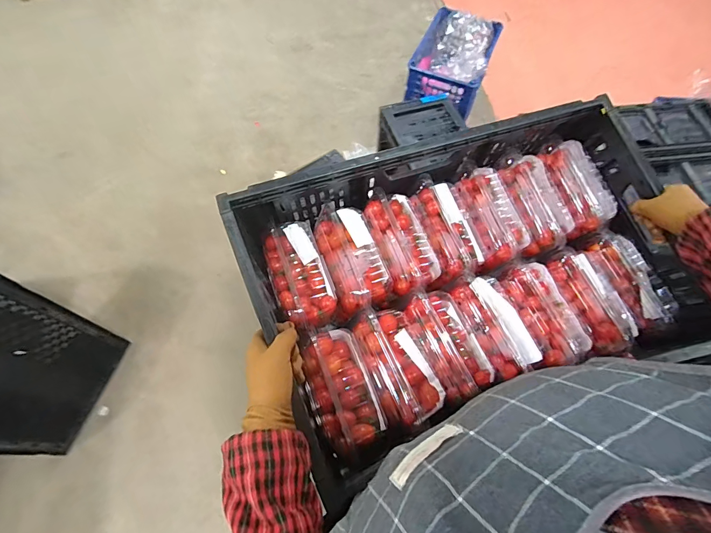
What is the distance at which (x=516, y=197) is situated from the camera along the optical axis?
586 millimetres

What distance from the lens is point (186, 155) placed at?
5.915 ft

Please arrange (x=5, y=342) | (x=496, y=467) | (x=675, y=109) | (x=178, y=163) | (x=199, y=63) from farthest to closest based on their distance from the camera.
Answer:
(x=199, y=63)
(x=178, y=163)
(x=675, y=109)
(x=5, y=342)
(x=496, y=467)

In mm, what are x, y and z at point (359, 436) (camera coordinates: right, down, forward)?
(5, 216, 466)

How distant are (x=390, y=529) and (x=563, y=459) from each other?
0.118 meters

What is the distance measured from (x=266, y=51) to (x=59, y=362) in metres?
1.890

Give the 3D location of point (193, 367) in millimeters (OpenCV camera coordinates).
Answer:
(-595, 371, 1354)

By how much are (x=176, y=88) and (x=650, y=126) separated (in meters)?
2.118

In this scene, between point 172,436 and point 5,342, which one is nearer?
point 5,342

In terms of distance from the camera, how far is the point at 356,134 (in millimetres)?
1892

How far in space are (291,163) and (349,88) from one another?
2.335ft

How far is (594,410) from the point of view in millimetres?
238

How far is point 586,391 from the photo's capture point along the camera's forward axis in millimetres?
256

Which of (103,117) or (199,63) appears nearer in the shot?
(103,117)

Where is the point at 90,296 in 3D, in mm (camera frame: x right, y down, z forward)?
(-1060, 122, 1472)

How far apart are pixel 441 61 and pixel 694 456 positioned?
1403mm

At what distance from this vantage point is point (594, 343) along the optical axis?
0.546m

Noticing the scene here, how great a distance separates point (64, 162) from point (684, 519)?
7.684 feet

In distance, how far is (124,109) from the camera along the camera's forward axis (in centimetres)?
188.9

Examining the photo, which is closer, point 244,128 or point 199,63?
point 244,128

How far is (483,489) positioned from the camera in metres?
0.225

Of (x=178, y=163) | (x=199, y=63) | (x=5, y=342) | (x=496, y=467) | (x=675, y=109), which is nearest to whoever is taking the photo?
(x=496, y=467)

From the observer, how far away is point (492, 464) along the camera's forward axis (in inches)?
9.30
